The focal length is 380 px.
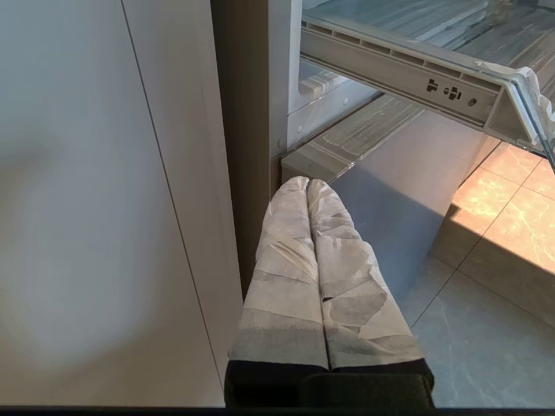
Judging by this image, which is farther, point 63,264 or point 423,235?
point 423,235

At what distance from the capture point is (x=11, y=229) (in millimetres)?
246

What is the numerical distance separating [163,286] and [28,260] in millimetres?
153

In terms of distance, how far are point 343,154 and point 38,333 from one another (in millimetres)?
328

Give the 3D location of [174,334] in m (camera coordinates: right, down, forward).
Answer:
(-0.129, 0.158, 0.468)

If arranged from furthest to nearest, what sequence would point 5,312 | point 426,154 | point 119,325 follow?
point 426,154 > point 119,325 > point 5,312

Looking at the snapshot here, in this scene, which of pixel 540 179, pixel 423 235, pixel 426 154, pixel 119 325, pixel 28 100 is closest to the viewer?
pixel 28 100

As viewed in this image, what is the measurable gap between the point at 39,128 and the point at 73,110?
23 millimetres

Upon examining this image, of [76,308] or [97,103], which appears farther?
[76,308]

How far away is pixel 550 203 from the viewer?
150.8 centimetres

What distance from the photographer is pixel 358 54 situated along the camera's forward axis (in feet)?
1.181

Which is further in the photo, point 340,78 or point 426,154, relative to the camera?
point 426,154

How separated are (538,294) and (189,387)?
1.168 meters

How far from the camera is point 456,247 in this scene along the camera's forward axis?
1344 mm

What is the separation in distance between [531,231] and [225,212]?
140.0 cm

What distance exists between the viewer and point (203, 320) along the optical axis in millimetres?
503

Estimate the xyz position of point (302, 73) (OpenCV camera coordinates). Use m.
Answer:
(0.025, -0.142, 0.398)

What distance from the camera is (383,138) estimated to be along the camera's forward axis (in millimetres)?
427

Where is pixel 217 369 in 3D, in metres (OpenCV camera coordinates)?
(-0.101, 0.269, 0.621)

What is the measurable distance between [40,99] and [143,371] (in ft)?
1.168

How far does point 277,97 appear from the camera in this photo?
13.96 inches

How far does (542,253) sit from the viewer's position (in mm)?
1333

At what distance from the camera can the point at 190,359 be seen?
0.531 metres
